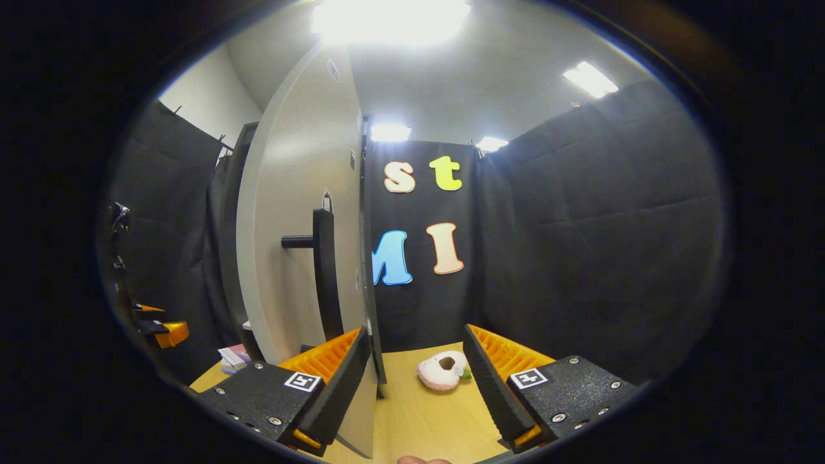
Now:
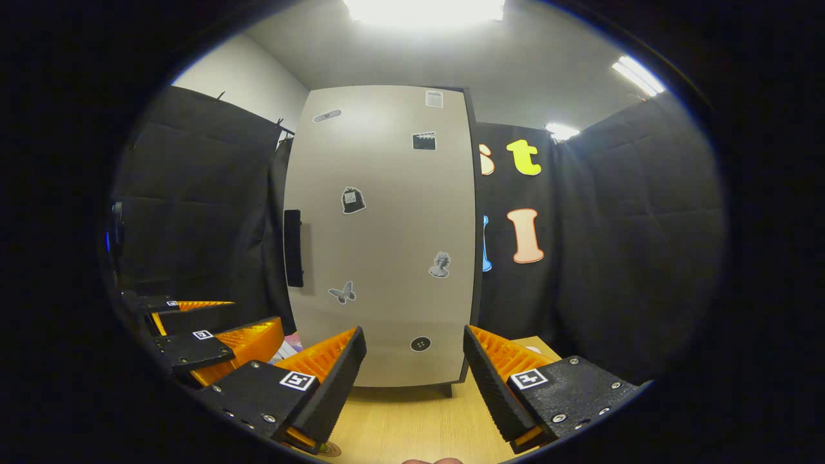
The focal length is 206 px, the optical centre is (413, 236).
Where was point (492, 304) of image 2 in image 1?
[418, 314]
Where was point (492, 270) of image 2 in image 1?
[413, 282]
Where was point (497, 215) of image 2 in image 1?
[416, 230]
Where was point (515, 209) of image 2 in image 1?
[434, 223]
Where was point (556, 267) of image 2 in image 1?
[478, 276]
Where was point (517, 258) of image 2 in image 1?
[437, 269]
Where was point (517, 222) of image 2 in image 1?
[436, 235]
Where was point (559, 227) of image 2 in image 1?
[478, 238]
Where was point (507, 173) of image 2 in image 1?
[428, 189]
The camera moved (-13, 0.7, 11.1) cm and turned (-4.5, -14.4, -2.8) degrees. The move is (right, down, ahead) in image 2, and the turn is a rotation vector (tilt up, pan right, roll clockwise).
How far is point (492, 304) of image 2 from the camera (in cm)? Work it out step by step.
Same point in image 1: (418, 314)
Lens distortion: too large to triangulate
Depth: about 86.7 cm
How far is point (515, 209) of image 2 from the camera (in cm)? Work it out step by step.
Same point in image 1: (434, 223)
Lens distortion: too large to triangulate
Depth: about 95.3 cm
